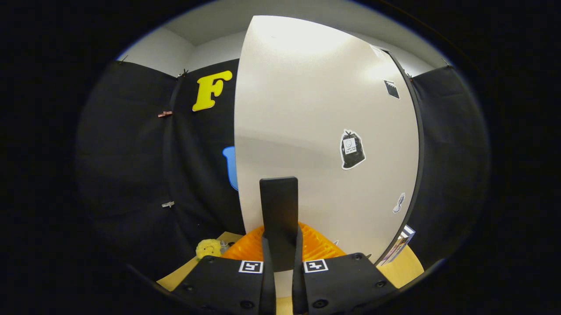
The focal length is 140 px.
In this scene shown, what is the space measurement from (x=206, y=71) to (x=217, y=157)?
29.87 inches

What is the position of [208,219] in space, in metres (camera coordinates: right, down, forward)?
(-0.510, 0.439, 0.803)

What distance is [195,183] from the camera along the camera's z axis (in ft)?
2.518

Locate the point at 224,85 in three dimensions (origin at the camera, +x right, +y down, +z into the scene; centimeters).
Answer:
(-37.6, -56.2, 72.9)

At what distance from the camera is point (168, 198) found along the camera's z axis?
72.5cm

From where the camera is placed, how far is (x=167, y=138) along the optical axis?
28.33 inches

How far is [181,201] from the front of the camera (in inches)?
30.01

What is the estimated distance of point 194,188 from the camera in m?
0.774

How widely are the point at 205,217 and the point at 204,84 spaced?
103.6 centimetres

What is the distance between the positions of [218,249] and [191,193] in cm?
48.7

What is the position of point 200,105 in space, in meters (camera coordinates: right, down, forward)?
(-0.540, -0.429, 0.740)

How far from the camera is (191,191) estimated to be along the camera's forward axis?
78.6cm

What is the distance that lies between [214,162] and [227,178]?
0.136m

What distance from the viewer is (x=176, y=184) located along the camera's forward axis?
2.484 ft

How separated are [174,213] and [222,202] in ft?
1.429

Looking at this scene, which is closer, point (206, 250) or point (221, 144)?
point (206, 250)

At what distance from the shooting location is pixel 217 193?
773mm

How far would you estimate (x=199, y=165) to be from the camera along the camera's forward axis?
761mm

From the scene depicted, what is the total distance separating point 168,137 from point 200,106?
32.1 cm

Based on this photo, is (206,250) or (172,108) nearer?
(206,250)
